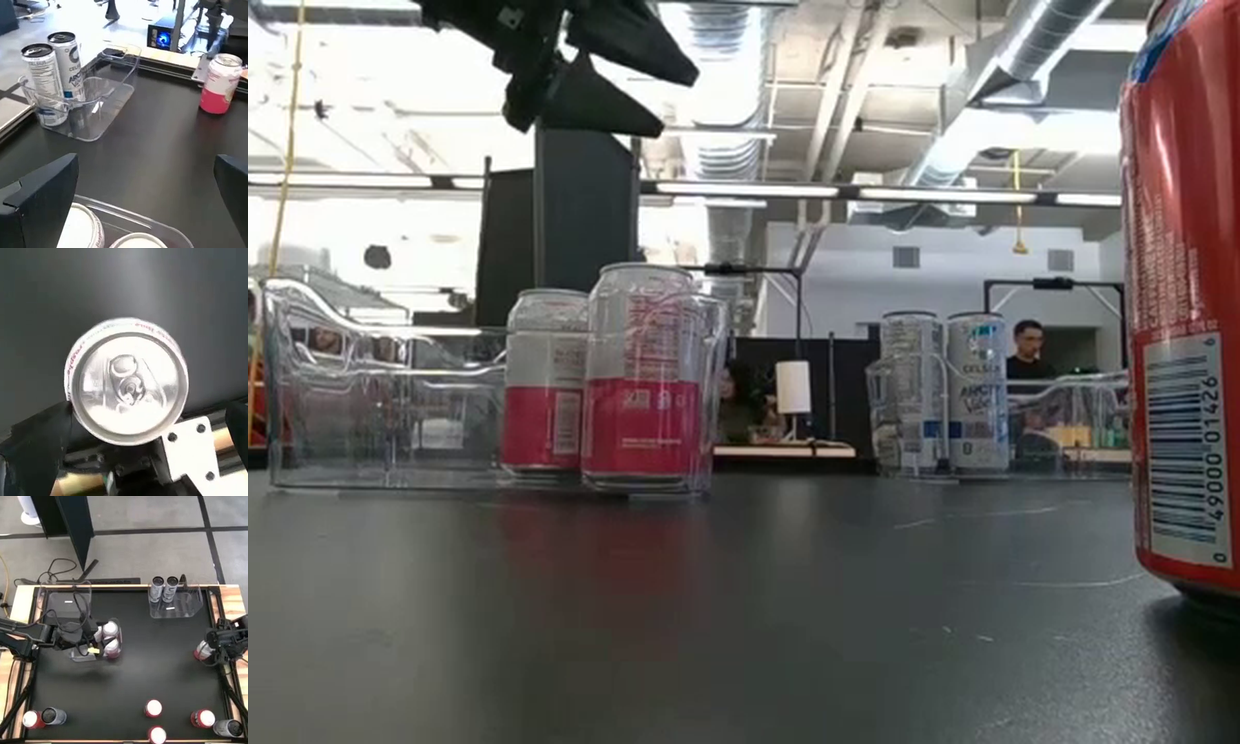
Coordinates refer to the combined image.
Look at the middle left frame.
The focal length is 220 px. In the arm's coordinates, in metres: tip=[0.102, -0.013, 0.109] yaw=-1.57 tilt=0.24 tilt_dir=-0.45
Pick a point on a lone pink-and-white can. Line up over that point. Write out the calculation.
Lone pink-and-white can: at (127, 379)
Going straight down, the gripper lands at: (149, 411)
Gap right in the picture ≈ -0.012 m
Gap up in the picture ≈ 0.016 m
Picture right, in the arm's axes = (cos(yaw), sin(yaw)) = (cos(-1.57), sin(-1.57)) = (0.001, -1.000)
Picture up, in the arm's axes = (-sin(yaw), cos(yaw)) = (1.000, 0.001)
Move = gap right × picture right + gap up × picture up = -0.012 × (0.001, -1.000) + 0.016 × (1.000, 0.001) = (0.016, 0.012) m
Goal = tip + move = (0.102, -0.013) + (0.016, 0.012) = (0.118, -0.001) m
Distance to move = √(0.016² + 0.012²) = 0.02000 m
Lined up already (within 0.02 m)? 0.02000 ≥ 0.02, so no
